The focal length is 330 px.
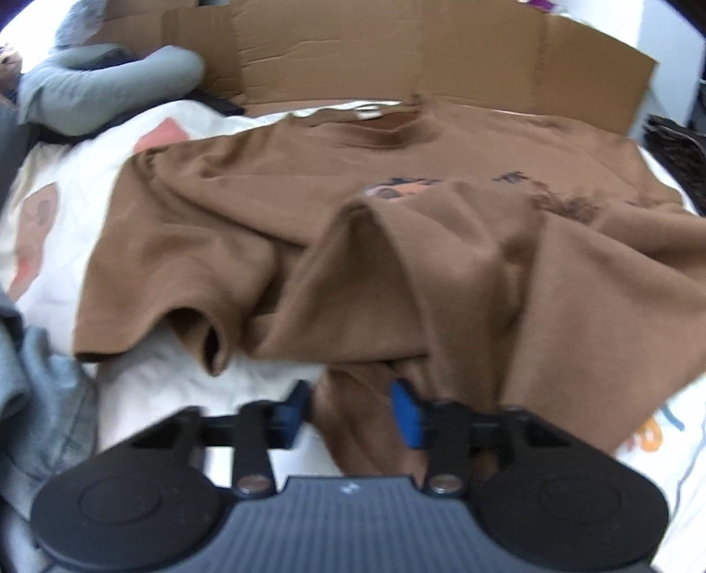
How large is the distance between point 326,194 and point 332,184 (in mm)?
14

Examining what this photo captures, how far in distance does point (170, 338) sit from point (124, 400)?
0.146ft

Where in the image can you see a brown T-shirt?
(274, 207)

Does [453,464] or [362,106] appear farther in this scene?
[362,106]

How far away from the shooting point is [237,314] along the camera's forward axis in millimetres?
152

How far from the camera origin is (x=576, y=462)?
56 millimetres

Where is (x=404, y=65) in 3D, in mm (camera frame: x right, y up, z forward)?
(77, 355, 376)

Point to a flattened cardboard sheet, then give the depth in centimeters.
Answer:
[397, 57], 36.7 centimeters

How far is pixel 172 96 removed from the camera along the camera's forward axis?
27.9 centimetres

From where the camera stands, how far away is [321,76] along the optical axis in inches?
15.57

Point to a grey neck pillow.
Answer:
(102, 93)

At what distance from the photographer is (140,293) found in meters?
0.158

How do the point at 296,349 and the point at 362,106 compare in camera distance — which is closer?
the point at 296,349

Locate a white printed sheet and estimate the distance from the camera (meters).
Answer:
(146,379), 0.147 meters

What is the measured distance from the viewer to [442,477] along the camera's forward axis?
6.1cm

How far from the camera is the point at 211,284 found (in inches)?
5.99

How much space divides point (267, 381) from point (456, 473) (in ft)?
0.353

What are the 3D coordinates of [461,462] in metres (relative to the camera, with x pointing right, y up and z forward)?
(0.025, -0.034, 0.066)

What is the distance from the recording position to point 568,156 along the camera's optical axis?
28.7 centimetres

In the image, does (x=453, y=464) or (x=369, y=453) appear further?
(x=369, y=453)

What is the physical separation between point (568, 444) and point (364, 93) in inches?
19.54
